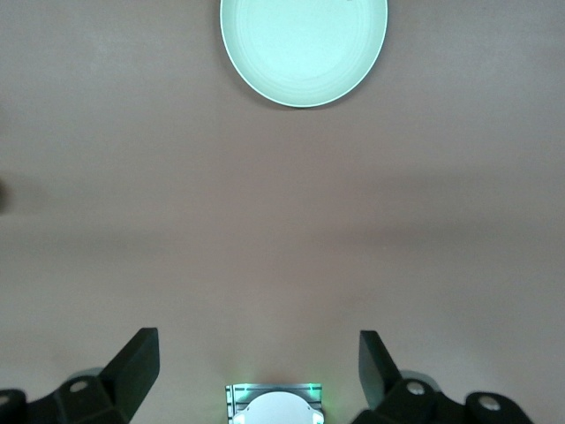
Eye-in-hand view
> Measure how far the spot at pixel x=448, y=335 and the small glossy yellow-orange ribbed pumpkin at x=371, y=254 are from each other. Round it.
I'd need a view that shows the small glossy yellow-orange ribbed pumpkin, and this one doesn't.
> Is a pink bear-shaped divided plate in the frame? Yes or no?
No.
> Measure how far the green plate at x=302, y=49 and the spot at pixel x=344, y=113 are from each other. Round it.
About 11 centimeters.
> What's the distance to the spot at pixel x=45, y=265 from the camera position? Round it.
59 centimeters.
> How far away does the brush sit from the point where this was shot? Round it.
I don't see the brush anywhere in the frame.
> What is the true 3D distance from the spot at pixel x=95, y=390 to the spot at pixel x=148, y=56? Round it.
~50 centimeters
